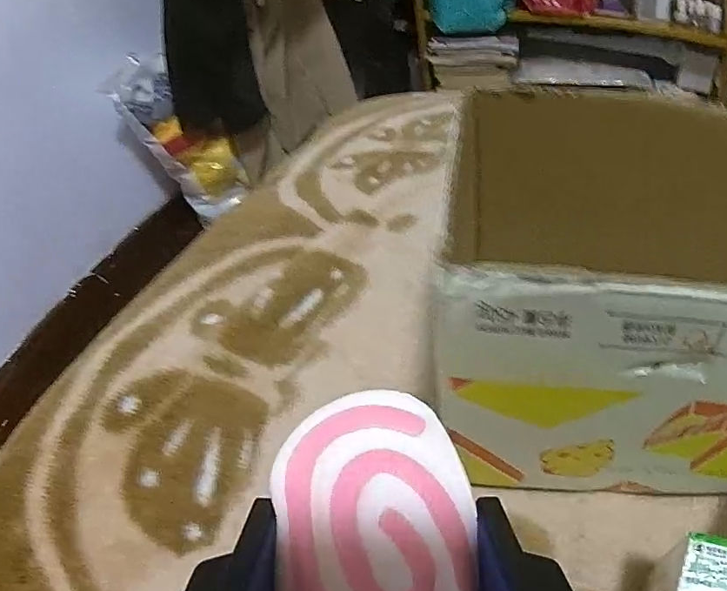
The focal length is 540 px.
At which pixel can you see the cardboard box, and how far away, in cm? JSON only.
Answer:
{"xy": [690, 337], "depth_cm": 12.7}

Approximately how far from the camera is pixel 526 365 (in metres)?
0.147

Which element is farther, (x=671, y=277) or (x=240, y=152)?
(x=240, y=152)

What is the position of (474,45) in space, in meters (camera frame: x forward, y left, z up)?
(1.047, -0.229, 0.542)

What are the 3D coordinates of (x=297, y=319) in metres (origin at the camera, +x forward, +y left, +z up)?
(0.302, 0.037, -0.013)

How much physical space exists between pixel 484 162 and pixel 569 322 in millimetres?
146

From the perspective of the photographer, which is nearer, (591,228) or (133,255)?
(591,228)

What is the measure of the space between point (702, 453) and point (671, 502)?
0.036 meters

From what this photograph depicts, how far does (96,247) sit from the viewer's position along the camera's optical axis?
1103 millimetres

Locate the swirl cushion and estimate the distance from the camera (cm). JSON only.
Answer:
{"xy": [379, 573], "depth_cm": 9.1}

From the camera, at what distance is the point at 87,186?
1.044 m

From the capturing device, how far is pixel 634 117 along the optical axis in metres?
0.224

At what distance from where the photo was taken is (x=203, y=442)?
0.248 m

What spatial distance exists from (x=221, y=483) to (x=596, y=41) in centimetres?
118.2

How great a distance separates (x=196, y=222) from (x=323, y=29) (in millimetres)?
591

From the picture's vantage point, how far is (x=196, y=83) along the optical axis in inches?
38.69

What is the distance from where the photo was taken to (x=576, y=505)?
7.53 inches

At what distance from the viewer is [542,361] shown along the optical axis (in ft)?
0.475

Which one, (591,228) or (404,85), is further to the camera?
(404,85)
